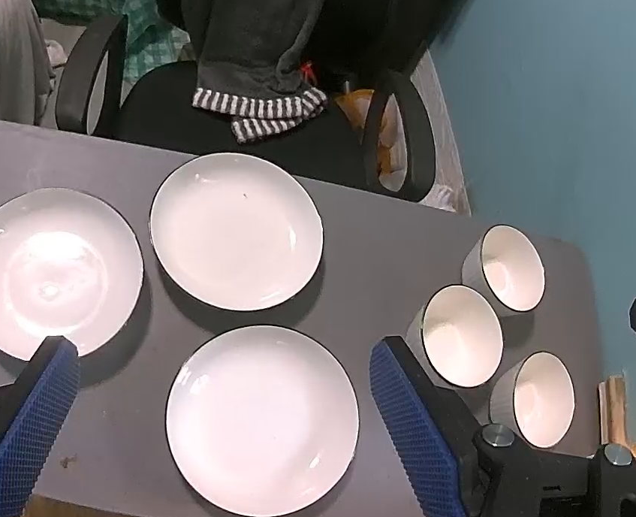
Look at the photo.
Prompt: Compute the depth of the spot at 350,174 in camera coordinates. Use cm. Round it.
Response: Its depth is about 81 cm.

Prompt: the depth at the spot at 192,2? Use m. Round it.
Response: 0.66 m, roughly.

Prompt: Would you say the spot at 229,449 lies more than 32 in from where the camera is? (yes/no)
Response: No.

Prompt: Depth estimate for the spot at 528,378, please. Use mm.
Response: The depth is 470 mm.

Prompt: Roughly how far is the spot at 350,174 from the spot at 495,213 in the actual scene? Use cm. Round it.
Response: approx 32 cm

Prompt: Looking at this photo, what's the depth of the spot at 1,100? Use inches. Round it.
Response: That's 32 in.

